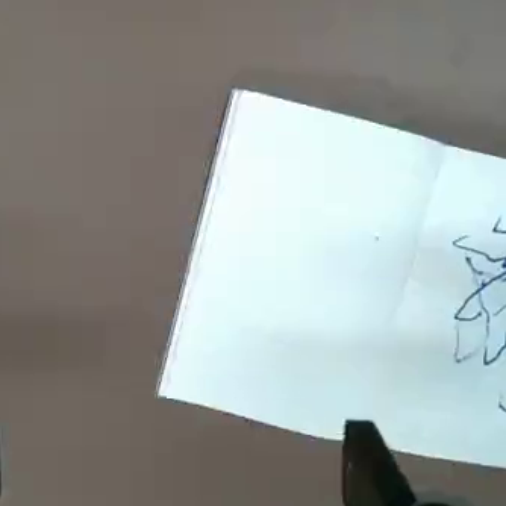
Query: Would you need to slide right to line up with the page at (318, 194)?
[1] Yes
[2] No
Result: 1
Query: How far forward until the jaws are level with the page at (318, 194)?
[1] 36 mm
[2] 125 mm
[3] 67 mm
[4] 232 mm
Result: 4
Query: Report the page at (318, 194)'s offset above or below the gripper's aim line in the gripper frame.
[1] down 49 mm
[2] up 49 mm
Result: 2
